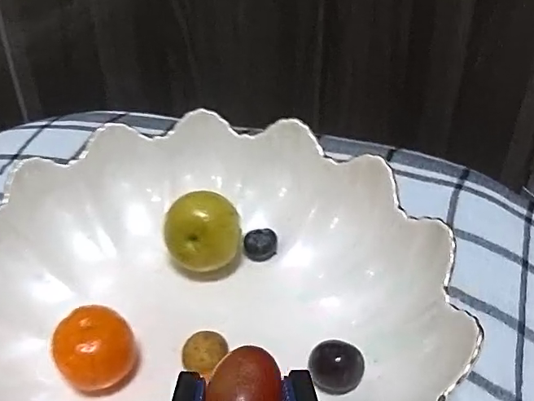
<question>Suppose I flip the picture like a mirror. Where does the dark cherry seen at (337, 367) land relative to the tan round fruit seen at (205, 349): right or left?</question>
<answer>left</answer>
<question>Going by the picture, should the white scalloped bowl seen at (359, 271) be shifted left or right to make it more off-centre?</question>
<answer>right</answer>
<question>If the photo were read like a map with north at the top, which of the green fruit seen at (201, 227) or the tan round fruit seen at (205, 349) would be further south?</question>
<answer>the tan round fruit</answer>
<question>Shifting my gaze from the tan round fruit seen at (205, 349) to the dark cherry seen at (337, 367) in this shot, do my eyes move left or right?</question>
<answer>right</answer>
